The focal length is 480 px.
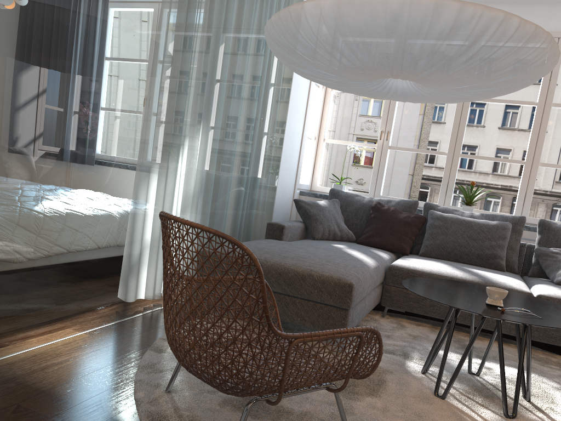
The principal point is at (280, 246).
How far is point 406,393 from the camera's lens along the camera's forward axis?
2.20 m

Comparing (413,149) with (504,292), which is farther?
(413,149)

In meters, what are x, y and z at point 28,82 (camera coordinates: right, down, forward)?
(-0.97, -0.63, 1.85)

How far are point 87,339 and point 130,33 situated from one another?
1.47 metres

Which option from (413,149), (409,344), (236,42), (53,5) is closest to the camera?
(53,5)

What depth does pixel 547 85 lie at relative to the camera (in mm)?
4337

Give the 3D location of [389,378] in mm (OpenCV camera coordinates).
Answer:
(530, 637, 2348)

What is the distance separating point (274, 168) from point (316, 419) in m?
2.74

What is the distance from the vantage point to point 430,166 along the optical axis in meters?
58.6

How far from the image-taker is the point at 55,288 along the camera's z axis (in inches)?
85.4

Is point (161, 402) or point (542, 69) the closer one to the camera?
point (161, 402)

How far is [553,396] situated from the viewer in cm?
244

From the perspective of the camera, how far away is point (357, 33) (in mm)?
2017

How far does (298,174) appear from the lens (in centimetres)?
476

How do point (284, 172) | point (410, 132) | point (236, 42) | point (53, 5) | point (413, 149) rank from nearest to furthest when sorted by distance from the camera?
point (53, 5), point (236, 42), point (284, 172), point (413, 149), point (410, 132)

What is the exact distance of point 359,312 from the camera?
9.27ft

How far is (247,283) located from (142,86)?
157 cm

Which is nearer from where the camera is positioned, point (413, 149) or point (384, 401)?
point (384, 401)

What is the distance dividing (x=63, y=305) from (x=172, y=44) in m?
1.47

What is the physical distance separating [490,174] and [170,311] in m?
58.9

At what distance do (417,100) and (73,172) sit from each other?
190 cm

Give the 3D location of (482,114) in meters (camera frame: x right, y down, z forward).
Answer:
(22.96, -15.08, 55.09)

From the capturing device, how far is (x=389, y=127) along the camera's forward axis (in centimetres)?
487
